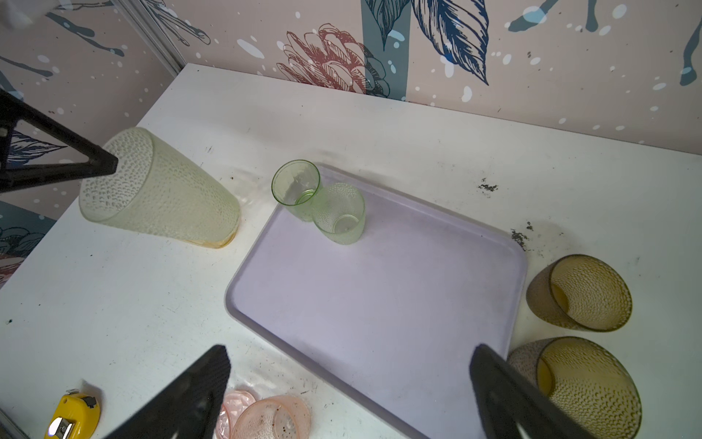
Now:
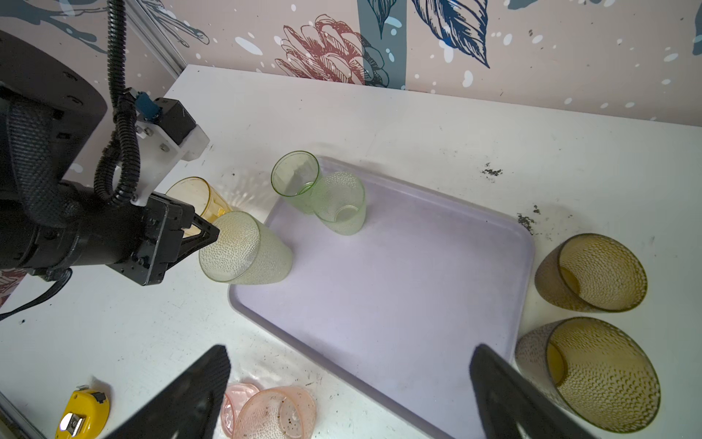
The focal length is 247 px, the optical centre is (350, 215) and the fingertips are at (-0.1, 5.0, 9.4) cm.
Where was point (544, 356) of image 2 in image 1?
[534, 372]
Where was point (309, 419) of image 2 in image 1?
[305, 428]
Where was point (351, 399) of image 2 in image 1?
[346, 408]
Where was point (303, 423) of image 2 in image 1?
[299, 433]
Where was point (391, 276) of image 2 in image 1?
[387, 287]
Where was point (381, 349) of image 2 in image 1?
[376, 359]
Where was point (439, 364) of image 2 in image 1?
[433, 375]
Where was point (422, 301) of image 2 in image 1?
[417, 312]
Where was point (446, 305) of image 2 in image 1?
[441, 317]
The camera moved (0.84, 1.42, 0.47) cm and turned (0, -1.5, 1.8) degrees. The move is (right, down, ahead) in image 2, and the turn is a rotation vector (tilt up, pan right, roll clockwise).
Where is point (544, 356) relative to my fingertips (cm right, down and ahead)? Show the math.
Same point in image 1: (534, 372)
Lens distortion: small
With the camera's turn undone = (534, 372) rotated by (0, 1.5, -1.8) degrees = (549, 369)
Disparity in y = 369 − 356 = 13 px
Pixels from centre = 369 − 215 = 154 px
Depth = (focal length × move down − pixels from centre × move ahead) ÷ disparity = (247 × 1.42 − 154 × 0.47) ÷ 13 = (350.74 − 72.38) ÷ 13 = 278.36 ÷ 13 = 21.4 cm
Right of the camera ≈ 16.8 cm
Down from the camera ≈ 11.4 cm
From the fingertips = (right, down, depth) − fingertips = (16.8, 11.4, 21.4) − (-0.1, 5.0, 9.4) = (16.9, 6.4, 12.0) cm
If I closed now, would that point be between the fingertips? no
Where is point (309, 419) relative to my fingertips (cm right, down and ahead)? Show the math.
Same point in image 1: (305, 428)
Lens distortion: small
With the camera's turn undone = (305, 428) rotated by (0, 1.5, -1.8) degrees = (318, 428)
Disparity in x = 318 − 309 = 9 px, too small to triangulate
Estimated depth ≈ 26.4 cm
Right of the camera ≈ -4.4 cm
Down from the camera ≈ 20.4 cm
From the fingertips = (right, down, depth) − fingertips = (-4.4, 20.4, 26.4) − (-0.1, 5.0, 9.4) = (-4.3, 15.4, 17.0) cm
If I closed now, would that point be between the fingertips? no
